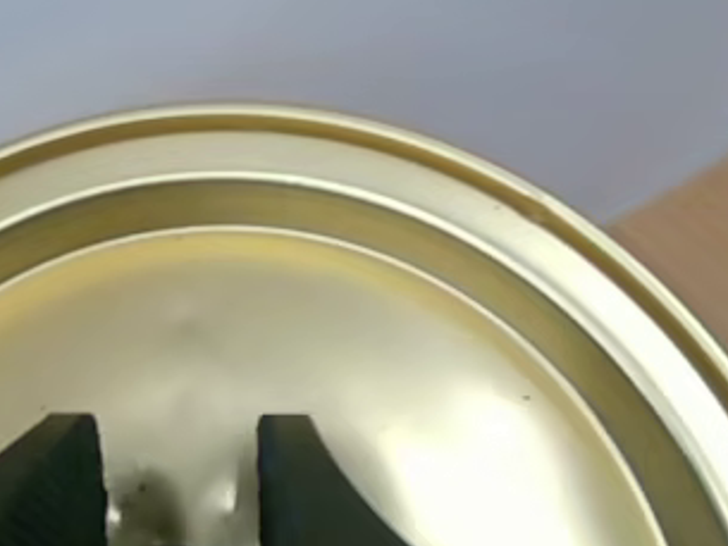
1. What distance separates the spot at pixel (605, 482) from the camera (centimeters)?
14.4 cm
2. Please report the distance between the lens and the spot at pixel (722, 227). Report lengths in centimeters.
36.4 cm
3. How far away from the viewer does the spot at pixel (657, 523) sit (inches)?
5.6 in
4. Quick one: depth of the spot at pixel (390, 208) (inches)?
5.8 in
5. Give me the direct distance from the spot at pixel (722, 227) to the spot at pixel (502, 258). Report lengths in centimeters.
24.6 cm
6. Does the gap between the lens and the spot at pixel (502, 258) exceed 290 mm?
no
